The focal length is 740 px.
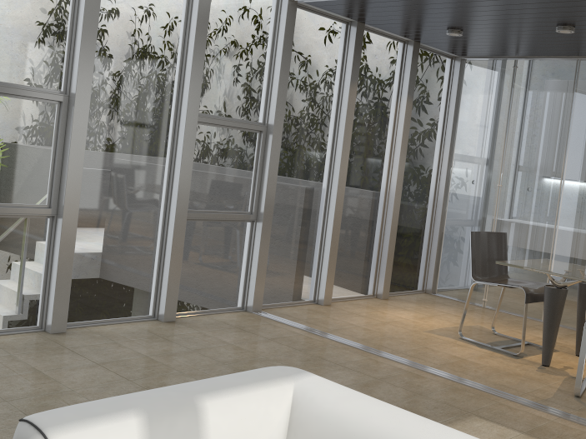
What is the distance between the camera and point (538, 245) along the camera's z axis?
7.49 m

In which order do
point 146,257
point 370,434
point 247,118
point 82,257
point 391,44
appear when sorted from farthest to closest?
point 391,44
point 247,118
point 146,257
point 82,257
point 370,434

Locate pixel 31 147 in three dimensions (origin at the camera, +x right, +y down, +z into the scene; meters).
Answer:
(-1.71, -0.48, 4.92)

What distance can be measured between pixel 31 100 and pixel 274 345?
2.37 metres

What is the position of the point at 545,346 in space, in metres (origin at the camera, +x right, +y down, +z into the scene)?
(1.94, 0.98, 5.64)

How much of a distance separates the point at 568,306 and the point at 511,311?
62 centimetres

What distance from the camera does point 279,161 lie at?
6.53m

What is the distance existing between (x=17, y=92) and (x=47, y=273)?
4.04ft

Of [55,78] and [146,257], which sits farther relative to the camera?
[146,257]

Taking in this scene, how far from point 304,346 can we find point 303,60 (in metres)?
2.60

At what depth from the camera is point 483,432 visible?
160 inches

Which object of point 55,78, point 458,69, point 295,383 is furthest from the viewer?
point 458,69

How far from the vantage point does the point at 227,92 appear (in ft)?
19.7

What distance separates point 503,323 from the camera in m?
7.15

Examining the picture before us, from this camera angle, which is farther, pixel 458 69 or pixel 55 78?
pixel 458 69

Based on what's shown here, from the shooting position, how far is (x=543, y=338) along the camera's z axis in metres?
5.65

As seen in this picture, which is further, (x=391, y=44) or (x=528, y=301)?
(x=391, y=44)

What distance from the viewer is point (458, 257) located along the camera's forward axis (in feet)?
26.7

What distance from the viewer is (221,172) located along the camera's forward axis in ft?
20.0

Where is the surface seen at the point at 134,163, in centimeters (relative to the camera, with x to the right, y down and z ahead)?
(-116, -41, 549)

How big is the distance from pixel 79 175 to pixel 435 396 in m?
2.76

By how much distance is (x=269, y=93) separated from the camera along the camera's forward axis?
6.29 meters

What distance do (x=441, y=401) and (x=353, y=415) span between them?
2.62m
